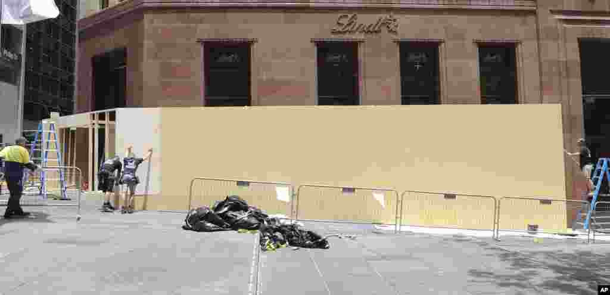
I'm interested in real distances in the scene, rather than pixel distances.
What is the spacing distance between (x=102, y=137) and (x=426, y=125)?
11.7m

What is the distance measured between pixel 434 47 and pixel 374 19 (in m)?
2.66

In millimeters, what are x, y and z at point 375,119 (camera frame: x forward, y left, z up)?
(13211, -2060, 817)

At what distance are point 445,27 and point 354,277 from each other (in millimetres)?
13072

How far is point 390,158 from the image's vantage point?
13164 millimetres

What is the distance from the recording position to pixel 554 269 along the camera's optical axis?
7.61 meters

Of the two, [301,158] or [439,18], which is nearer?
[301,158]

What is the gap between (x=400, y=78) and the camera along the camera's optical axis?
17.5 m

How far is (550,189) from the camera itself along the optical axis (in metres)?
13.4

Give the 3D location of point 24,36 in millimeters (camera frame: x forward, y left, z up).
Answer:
(24312, 15088, 5984)

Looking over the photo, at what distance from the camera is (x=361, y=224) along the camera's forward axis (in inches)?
486

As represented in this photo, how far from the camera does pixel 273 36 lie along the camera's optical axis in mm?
16734

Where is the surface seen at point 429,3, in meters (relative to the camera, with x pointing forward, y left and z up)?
(17.14, -4.70, 5.44)

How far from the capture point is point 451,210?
12844 millimetres

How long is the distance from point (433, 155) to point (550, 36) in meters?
8.42

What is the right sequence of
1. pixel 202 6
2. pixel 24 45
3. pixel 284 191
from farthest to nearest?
pixel 24 45 > pixel 202 6 > pixel 284 191

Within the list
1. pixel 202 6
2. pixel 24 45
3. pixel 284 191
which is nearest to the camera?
pixel 284 191

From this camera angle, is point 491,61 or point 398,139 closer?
point 398,139

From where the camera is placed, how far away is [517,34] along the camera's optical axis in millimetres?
17453

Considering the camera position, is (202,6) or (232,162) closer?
(232,162)

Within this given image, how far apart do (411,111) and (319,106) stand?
2.69 m

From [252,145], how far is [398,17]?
8.05 meters

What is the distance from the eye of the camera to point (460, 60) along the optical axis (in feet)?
56.3
